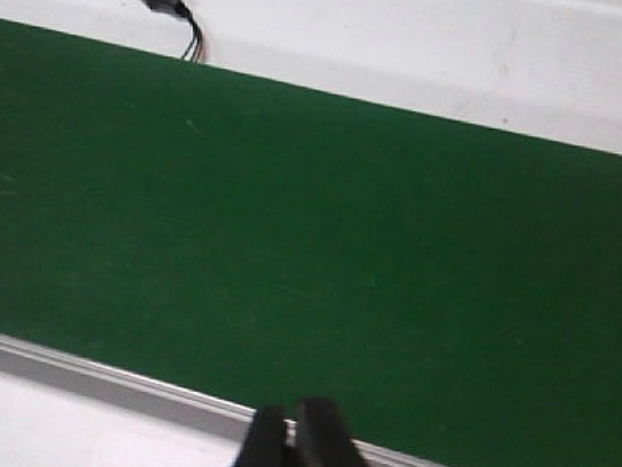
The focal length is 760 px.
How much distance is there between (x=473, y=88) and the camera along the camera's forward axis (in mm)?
425

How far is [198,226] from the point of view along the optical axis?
315 millimetres

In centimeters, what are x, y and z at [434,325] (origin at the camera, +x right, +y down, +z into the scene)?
(4.7, 3.5, 29.0)

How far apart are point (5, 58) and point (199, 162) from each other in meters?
0.111

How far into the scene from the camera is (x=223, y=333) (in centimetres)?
29.3

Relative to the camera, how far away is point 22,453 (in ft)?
1.123

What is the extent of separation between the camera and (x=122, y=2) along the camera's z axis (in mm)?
461

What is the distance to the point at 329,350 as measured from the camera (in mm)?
287

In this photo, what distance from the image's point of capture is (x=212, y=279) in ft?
0.996

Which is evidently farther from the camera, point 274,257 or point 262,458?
point 274,257

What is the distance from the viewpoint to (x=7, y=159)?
0.334 m

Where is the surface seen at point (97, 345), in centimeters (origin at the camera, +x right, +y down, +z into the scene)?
(-8.2, 4.3, 29.3)

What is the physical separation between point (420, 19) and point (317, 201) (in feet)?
0.594

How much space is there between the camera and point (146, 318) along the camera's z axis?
0.975ft

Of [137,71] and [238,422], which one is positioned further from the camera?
[137,71]

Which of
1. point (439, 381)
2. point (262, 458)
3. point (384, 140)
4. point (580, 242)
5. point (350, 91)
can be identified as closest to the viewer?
point (262, 458)

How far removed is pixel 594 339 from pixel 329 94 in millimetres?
149

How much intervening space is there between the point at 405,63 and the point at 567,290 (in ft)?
0.618

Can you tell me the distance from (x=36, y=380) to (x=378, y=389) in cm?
16.9

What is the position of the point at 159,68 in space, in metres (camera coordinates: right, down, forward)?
(-0.069, -0.075, 0.351)

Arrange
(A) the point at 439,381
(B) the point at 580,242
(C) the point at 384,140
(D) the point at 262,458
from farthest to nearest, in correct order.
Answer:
(C) the point at 384,140
(B) the point at 580,242
(A) the point at 439,381
(D) the point at 262,458

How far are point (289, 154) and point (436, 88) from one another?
13.4 cm

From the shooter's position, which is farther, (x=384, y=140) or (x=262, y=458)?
(x=384, y=140)
